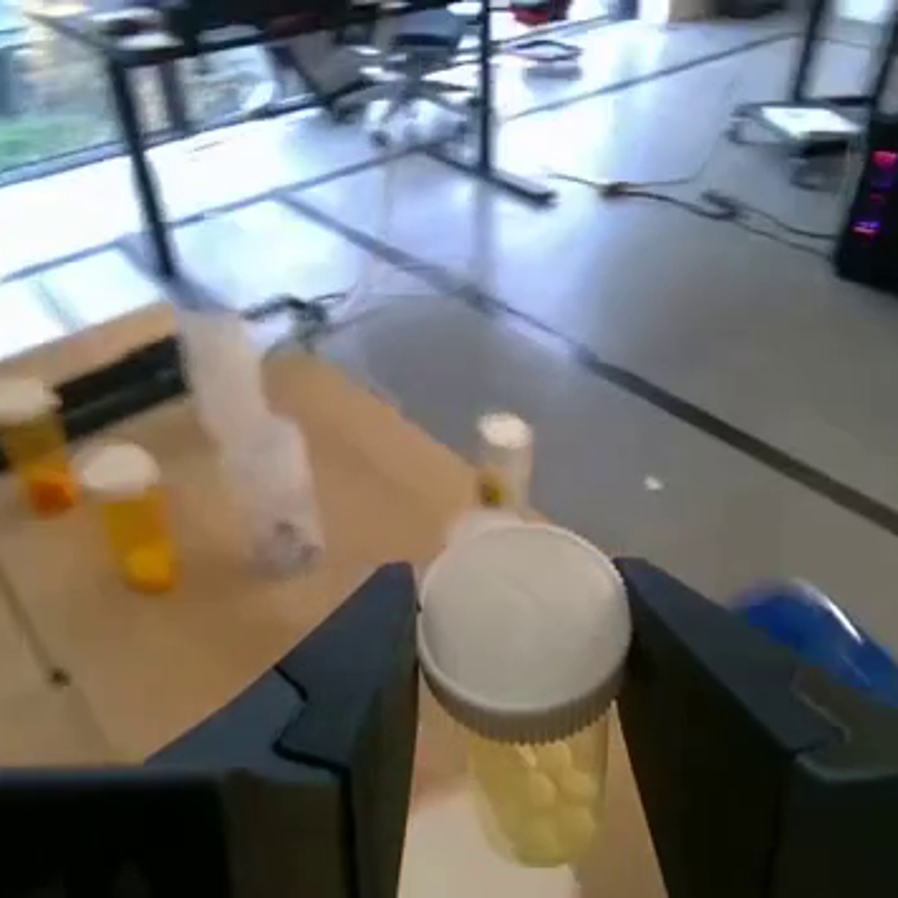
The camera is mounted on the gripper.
If you push the yellow-pill bottle at pixel [119, 475] toward the centre of the photo, on which side of it are you, left or right? left
Sweeping across the image from its right edge, which of the yellow-pill bottle at pixel [119, 475] or the white cap at pixel [523, 596] would the gripper draw level with first? the white cap
Would the camera flash's light be stronger by the time it reached the yellow-pill bottle at pixel [119, 475] than at the white cap at pixel [523, 596]? no
